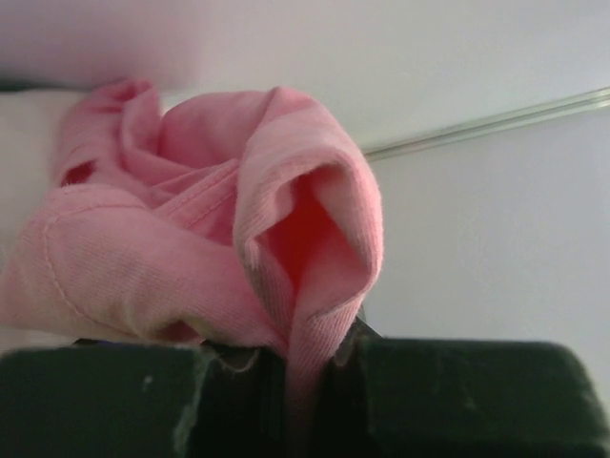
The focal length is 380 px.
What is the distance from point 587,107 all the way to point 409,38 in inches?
25.85

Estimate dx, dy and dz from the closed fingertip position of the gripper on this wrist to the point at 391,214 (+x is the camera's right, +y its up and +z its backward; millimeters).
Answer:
(197, 56, -700)

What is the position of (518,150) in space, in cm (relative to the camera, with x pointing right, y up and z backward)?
(42.5, 16.2, -74.3)

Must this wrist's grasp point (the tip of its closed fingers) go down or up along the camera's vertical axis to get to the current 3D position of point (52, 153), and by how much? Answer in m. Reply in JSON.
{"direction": "up", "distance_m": 0.052}

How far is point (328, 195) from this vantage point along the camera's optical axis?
7.7 cm

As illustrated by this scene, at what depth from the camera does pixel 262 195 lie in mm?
72

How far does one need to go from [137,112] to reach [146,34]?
35 mm

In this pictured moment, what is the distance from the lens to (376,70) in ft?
0.911

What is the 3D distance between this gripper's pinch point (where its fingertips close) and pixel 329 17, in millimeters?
130

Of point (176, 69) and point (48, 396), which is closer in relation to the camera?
point (48, 396)

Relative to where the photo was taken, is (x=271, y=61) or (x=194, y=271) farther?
(x=271, y=61)

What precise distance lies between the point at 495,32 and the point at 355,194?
26.5 centimetres

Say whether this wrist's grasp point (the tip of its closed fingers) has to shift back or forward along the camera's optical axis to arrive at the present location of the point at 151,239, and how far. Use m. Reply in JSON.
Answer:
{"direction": "back", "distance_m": 0.058}

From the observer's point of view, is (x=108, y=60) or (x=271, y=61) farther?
(x=271, y=61)

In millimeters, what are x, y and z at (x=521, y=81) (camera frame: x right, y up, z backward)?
(258, 178, -442)

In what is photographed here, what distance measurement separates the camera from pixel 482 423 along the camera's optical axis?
0.030 m

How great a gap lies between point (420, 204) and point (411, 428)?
83.5 centimetres

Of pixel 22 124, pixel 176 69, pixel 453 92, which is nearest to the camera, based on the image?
pixel 22 124

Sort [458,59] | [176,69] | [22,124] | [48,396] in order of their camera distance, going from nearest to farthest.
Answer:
[48,396]
[22,124]
[176,69]
[458,59]

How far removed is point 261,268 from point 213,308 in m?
0.015

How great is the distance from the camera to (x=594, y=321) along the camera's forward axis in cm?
73.5

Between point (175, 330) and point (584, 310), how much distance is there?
88.6 centimetres

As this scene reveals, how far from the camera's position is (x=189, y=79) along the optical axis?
0.217 metres

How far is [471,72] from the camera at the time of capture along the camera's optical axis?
345 millimetres

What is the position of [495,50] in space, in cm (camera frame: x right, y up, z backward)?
(15.4, 14.7, -30.2)

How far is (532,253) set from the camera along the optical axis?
2.500ft

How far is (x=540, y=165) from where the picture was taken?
73.4 centimetres
